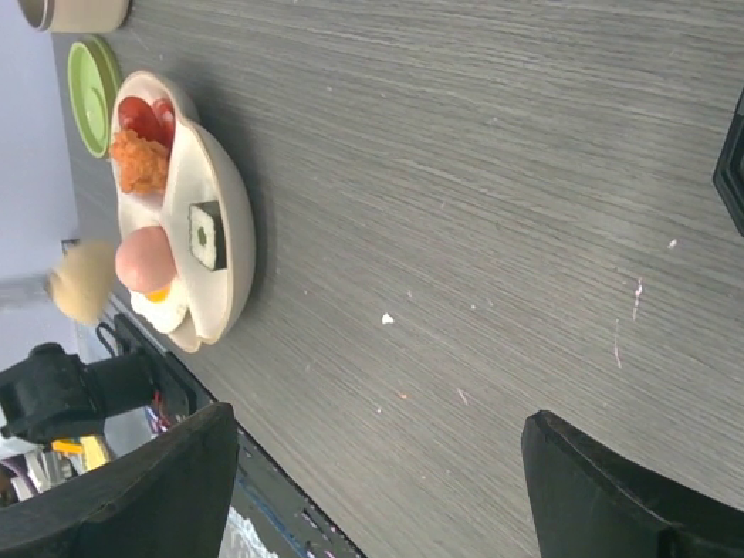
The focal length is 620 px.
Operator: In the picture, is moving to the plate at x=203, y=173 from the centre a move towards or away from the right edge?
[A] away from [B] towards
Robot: A
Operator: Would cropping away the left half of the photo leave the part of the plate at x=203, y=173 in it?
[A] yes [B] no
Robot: B
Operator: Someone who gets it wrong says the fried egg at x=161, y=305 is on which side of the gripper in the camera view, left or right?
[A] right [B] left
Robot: A
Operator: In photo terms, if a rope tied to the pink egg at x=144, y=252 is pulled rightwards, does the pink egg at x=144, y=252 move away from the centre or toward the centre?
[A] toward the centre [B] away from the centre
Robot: A
